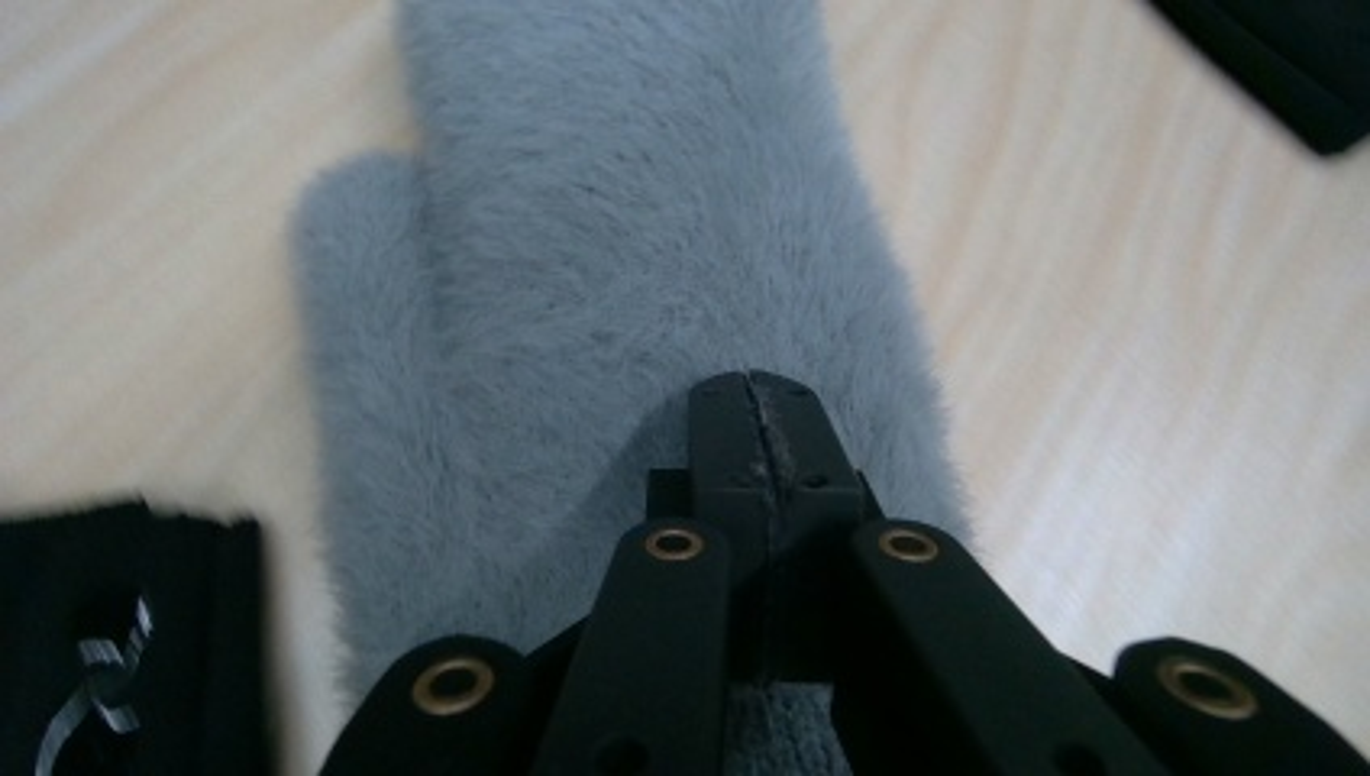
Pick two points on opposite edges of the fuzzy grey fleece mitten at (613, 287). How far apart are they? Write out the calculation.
Physical size ~ 10.7 cm
Opposite edges: (313, 363), (878, 222)
Size in the image = sqrt((878 - 313)**2 + (363 - 222)**2) = 582 px
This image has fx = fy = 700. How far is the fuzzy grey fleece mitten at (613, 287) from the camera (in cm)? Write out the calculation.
Depth = focal length * physical size / size in the image = 700 * 10.7 / 582 = 12.9 cm
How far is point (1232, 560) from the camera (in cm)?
12.8
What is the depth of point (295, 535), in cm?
11.6
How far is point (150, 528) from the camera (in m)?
0.11
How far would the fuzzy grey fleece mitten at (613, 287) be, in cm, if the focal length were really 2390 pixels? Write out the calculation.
Depth = focal length * physical size / size in the image = 2390 * 10.7 / 582 = 43.9 cm
